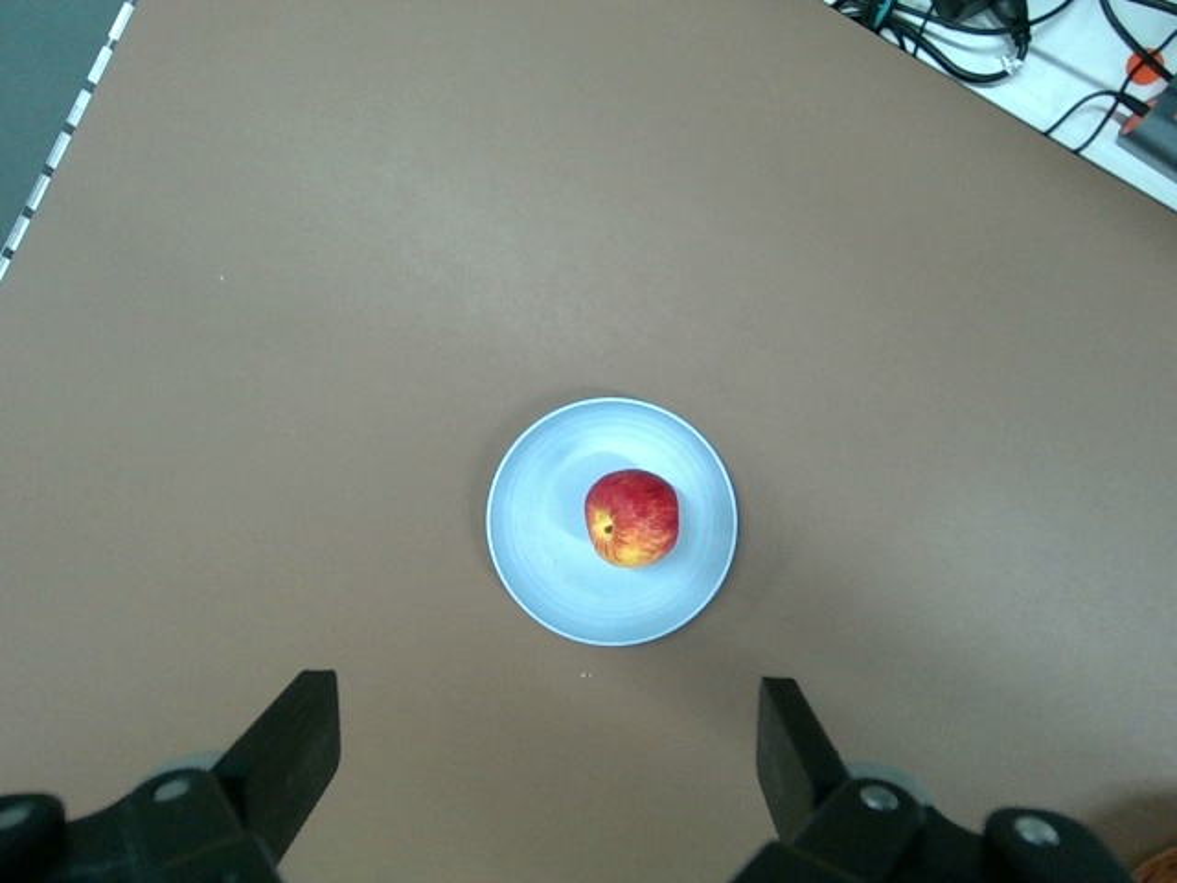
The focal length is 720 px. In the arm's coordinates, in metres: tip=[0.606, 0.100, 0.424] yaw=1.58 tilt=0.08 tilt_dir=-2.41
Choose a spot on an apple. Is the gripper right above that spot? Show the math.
Apple: at (631, 504)
Going straight down, the gripper lands at: (608, 521)
Offset right in the image: about 0.016 m
Offset up in the image: about 0.013 m
Image right, in the arm's axes = (cos(yaw), sin(yaw)) = (cos(1.58), sin(1.58)) = (-0.009, 1.000)
Image up, in the arm's axes = (-sin(yaw), cos(yaw)) = (-1.000, -0.009)
Move = offset right * image right + offset up * image up = 0.016 * (-0.009, 1.000) + 0.013 * (-1.000, -0.009) = (-0.013, 0.016) m
Goal = tip + move = (0.606, 0.100) + (-0.013, 0.016) = (0.593, 0.116) m
Length of the move = sqrt((-0.013)^2 + 0.016^2) = 0.021 m
Lined up (within 0.02 m)? 0.021 >= 0.02, so no
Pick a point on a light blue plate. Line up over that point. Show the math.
Light blue plate: at (594, 602)
Going straight down, the gripper lands at: (608, 521)
Offset right in the image: about -0.016 m
Offset up in the image: about -0.074 m
Image right, in the arm's axes = (cos(yaw), sin(yaw)) = (cos(1.58), sin(1.58)) = (-0.009, 1.000)
Image up, in the arm's axes = (-sin(yaw), cos(yaw)) = (-1.000, -0.009)
Move = offset right * image right + offset up * image up = -0.016 * (-0.009, 1.000) + (-0.074) * (-1.000, -0.009) = (0.074, -0.015) m
Goal = tip + move = (0.606, 0.100) + (0.074, -0.015) = (0.680, 0.085) m
Length of the move = sqrt(0.074^2 + (-0.015)^2) = 0.076 m
Lined up before moving (within 0.02 m)? 0.076 >= 0.02, so no
